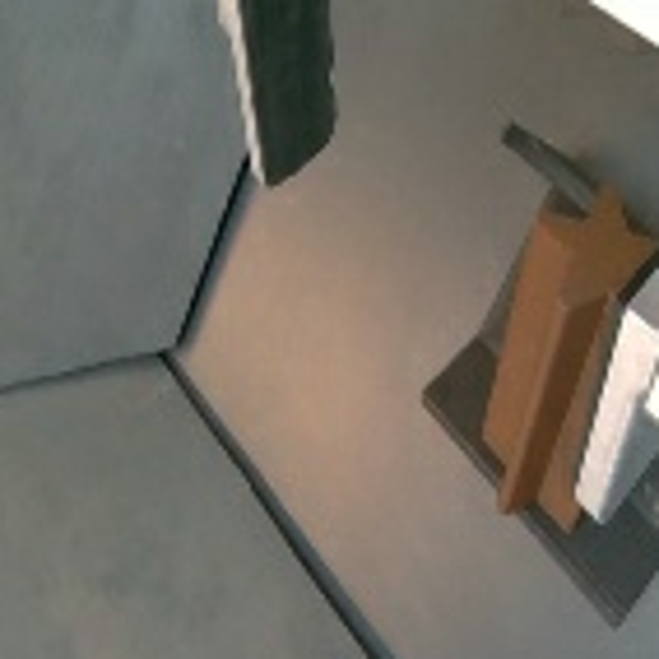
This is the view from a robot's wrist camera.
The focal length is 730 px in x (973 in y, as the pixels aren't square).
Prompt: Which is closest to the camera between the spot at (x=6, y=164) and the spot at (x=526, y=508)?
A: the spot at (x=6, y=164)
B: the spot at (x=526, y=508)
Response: B

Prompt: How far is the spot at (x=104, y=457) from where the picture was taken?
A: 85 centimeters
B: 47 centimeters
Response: B

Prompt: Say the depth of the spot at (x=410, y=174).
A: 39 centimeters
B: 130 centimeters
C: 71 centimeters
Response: A

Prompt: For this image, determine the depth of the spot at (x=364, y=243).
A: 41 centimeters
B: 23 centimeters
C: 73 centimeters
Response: A

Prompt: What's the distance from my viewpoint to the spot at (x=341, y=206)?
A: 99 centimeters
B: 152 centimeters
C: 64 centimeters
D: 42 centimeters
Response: D

